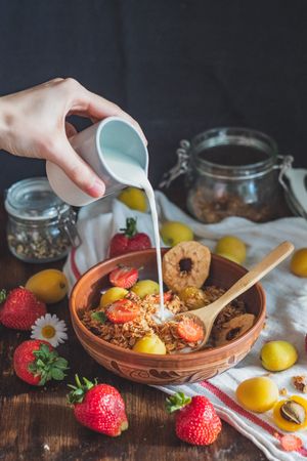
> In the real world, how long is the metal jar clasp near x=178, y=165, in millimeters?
60 mm.
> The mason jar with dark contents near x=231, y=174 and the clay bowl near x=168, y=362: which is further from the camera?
The mason jar with dark contents.
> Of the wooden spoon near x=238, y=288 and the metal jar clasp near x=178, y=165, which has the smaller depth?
The wooden spoon.
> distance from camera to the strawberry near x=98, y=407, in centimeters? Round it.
103 cm.
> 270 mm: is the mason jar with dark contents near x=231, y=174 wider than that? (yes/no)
No.
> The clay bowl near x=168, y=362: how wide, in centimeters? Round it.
17 cm.
